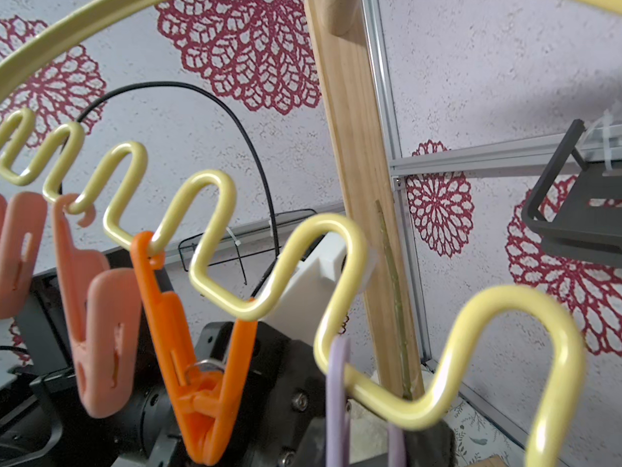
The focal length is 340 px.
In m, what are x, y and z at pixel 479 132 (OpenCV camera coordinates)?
(0.250, -0.139, 0.468)

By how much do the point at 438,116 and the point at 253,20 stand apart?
0.366m

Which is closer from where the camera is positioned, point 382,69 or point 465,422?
point 465,422

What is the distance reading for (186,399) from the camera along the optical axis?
133 millimetres

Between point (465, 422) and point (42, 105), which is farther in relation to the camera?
point (42, 105)

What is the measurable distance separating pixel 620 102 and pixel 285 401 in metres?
0.379

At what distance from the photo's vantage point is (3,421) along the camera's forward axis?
0.204 meters

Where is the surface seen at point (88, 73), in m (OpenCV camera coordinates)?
(-0.334, -0.227, 0.592)

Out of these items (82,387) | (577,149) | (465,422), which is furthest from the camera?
(465,422)

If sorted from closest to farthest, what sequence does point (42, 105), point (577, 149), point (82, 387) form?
point (82, 387) → point (577, 149) → point (42, 105)

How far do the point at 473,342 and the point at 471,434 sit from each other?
1.891 ft

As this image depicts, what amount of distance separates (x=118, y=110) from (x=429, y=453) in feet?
2.185

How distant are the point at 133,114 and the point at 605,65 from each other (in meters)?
0.651

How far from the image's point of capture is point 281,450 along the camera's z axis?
0.138 metres

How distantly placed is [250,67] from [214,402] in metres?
0.616

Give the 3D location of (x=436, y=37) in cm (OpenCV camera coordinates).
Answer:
(20.0, -28.7, 51.4)

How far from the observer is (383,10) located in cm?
64.0

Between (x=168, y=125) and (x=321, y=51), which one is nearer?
(x=321, y=51)

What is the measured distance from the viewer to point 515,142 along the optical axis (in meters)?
0.373

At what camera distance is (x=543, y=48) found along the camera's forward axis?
346 mm

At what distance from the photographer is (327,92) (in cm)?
30.7

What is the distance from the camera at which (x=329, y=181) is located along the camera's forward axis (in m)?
0.699

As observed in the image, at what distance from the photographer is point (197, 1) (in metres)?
0.614
